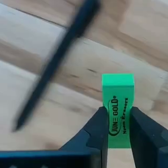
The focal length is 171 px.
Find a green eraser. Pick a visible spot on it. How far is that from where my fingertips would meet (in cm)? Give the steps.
Where the fingertips would meet: at (120, 114), depth ≈ 10.9 cm
Green eraser: at (117, 111), depth ≈ 10.1 cm
Ahead = object depth - fingertip depth = 10.1 - 10.9 = -0.8 cm
Right of the fingertips ≈ -0.2 cm
Down from the fingertips ≈ -0.3 cm
Straight-line distance = √(ahead² + right² + down²) = √((-0.8)² + (-0.2)² + (-0.3)²) = 0.9 cm
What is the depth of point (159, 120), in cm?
14.2
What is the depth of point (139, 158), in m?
0.081
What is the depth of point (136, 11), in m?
0.123
